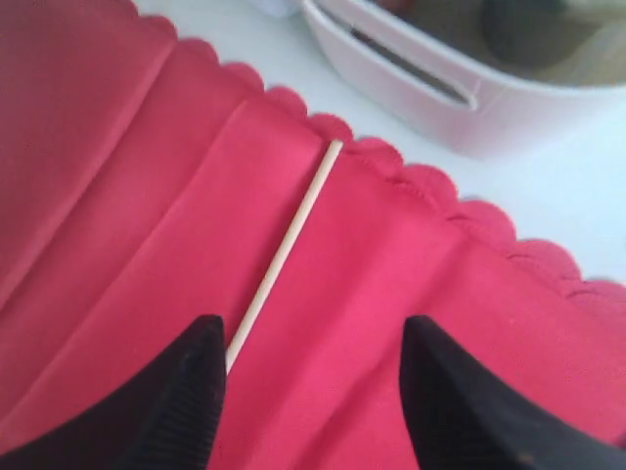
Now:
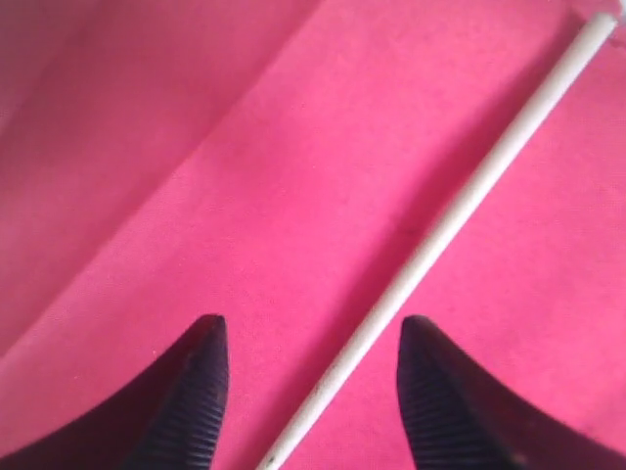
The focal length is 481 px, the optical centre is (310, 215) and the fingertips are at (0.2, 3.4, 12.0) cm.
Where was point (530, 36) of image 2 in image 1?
[307, 154]
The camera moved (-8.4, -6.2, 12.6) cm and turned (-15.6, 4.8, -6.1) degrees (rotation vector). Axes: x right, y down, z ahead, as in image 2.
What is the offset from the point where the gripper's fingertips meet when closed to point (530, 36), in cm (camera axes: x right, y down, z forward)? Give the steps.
Same point in image 1: (307, 154)
Lens distortion: small
Corrected for the turn = (307, 154) rotated by (15.6, -4.8, 6.1) degrees = (279, 10)
Parallax in x = 279 - 530 = -251 px
Pixels from centre = 279 - 310 = -31 px
Depth = (focal length × move right - pixels from centre × move ahead) / parallax = (481 × (-8.4) - (-31) × 12.6) / (-251) = (-4040.4 - (-390.6)) / (-251) = -3649.8 / (-251) = 14.5 cm
Right of the camera ≈ 6.5 cm
Down from the camera ≈ -5.3 cm
From the fingertips = (right, down, depth) - fingertips = (6.5, -5.3, 14.5) - (0.2, 3.4, 12.0) = (6.3, -8.7, 2.5) cm
Is that point where the fingertips would close? no
